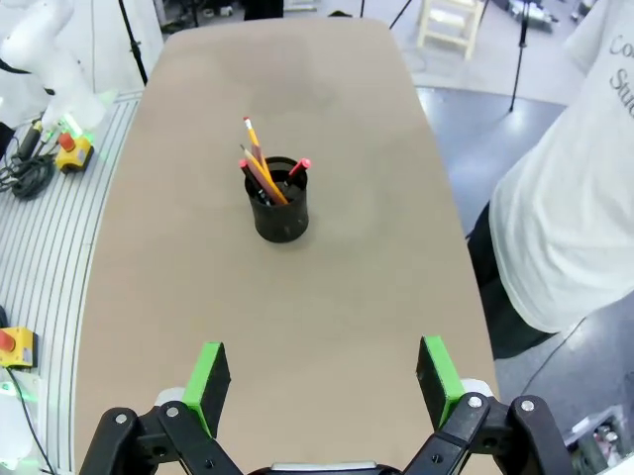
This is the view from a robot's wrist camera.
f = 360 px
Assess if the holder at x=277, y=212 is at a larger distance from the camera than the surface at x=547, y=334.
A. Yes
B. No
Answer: B
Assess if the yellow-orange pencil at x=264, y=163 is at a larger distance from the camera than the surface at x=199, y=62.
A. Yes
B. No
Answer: B
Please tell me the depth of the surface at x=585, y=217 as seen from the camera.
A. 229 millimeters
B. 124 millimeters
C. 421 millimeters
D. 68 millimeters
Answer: C
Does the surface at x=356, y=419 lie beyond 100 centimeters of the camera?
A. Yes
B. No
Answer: B
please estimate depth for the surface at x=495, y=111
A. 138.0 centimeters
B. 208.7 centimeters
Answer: B
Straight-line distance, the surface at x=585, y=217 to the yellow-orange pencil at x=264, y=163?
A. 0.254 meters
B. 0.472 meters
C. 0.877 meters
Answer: B
